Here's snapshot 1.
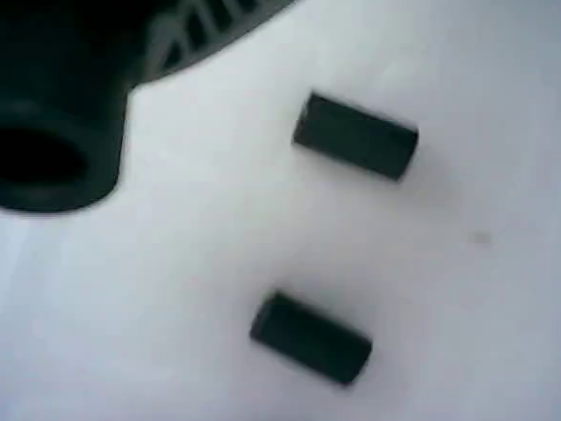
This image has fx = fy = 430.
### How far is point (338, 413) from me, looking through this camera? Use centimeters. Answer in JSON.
{"estimate_cm": 27.7}

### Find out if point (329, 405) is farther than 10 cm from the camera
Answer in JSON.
{"estimate": true}

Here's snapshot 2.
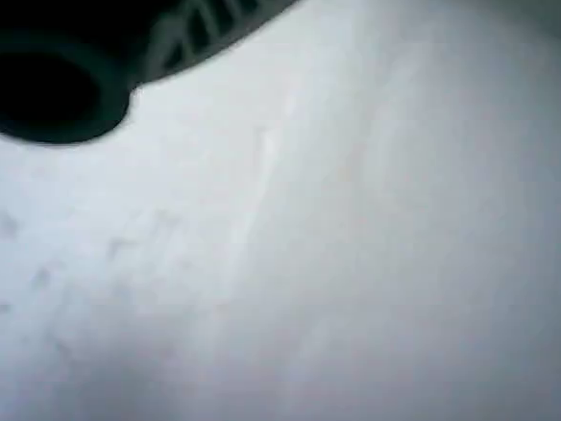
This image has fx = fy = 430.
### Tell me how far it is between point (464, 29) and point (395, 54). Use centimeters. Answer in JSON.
{"estimate_cm": 3.2}

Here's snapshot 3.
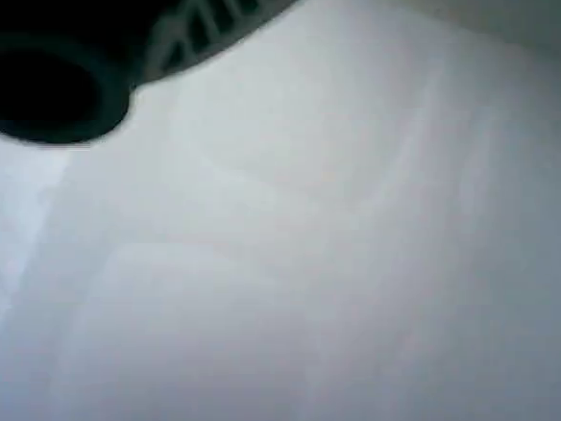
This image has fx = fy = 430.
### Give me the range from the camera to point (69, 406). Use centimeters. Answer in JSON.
{"estimate_cm": 22.7}

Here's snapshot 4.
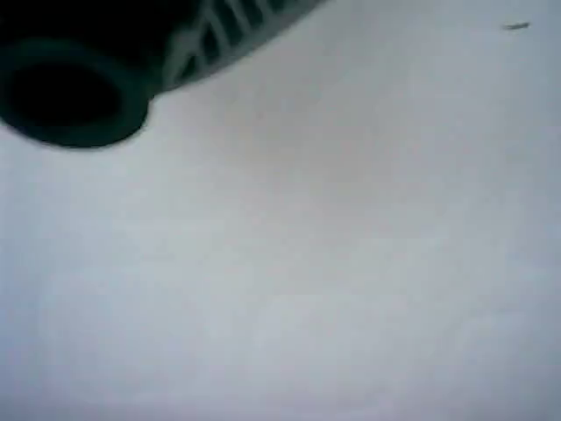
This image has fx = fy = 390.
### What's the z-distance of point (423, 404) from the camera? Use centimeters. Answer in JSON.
{"estimate_cm": 19.3}

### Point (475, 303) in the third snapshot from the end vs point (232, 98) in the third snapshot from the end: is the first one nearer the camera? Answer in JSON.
{"estimate": false}

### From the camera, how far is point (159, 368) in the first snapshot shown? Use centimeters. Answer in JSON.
{"estimate_cm": 27.1}

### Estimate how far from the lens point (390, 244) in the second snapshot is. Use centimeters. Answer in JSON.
{"estimate_cm": 21.2}

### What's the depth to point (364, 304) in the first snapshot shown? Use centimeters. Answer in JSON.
{"estimate_cm": 29.2}

